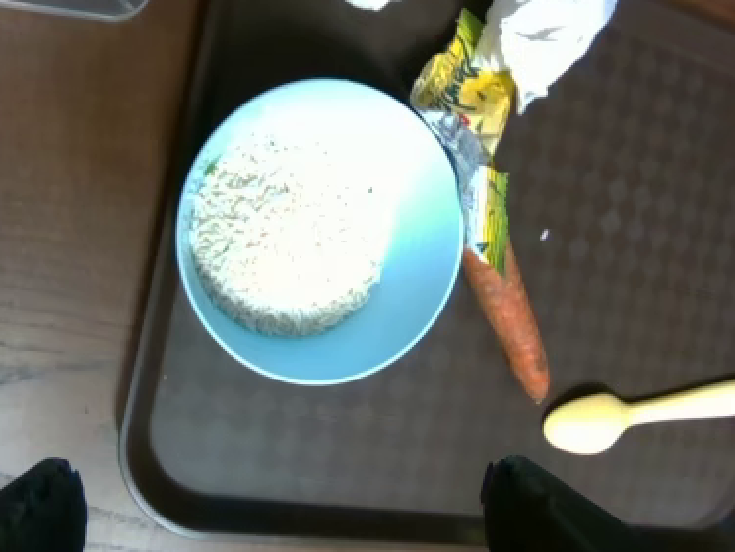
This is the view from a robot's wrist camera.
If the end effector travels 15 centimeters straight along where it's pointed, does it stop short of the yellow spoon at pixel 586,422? Yes
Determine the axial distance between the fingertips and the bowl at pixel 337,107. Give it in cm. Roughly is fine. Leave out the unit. 19
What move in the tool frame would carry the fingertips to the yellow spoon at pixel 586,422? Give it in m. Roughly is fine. right 0.17, then down 0.16, then forward 0.20
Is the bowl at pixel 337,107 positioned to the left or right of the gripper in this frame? right
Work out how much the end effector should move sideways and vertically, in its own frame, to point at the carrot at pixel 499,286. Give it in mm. right 105, then down 70
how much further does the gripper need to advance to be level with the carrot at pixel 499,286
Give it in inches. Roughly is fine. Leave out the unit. 8
